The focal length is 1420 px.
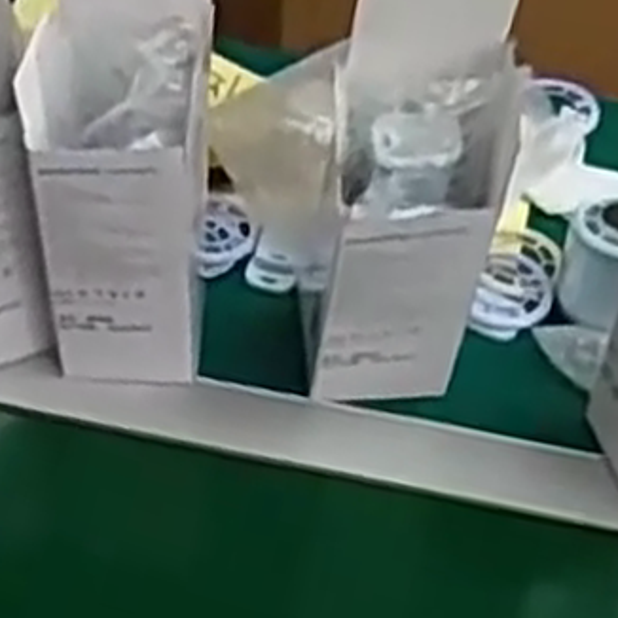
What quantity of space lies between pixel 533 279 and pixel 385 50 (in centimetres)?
24.1

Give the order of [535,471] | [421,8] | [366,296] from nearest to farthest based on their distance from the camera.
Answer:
[421,8]
[366,296]
[535,471]

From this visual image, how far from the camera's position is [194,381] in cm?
75.3

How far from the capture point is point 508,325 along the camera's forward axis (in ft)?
2.61

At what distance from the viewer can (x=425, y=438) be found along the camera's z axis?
2.471ft

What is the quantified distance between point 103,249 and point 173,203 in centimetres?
4.3

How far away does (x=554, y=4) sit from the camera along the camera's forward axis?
123.3cm

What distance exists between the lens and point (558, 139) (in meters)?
0.90

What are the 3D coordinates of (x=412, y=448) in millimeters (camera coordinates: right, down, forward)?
(54, 74, 756)

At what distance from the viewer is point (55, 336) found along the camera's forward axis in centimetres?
73.6

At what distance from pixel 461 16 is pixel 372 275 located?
12.0 cm

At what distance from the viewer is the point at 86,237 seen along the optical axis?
681 mm

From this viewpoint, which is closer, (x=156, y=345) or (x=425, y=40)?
(x=425, y=40)

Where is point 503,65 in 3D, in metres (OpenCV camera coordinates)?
(0.082, -0.103, 0.625)

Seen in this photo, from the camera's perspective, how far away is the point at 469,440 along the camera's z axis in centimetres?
74.7

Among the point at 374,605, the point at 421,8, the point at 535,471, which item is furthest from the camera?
the point at 374,605

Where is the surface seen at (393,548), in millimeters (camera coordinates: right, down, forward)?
(50, 142, 842)

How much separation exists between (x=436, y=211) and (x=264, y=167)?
0.684 ft

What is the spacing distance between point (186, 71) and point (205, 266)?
0.18 m

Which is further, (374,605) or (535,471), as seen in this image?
(374,605)

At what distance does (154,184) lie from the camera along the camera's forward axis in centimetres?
66.2

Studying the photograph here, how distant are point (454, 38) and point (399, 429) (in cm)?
22.3
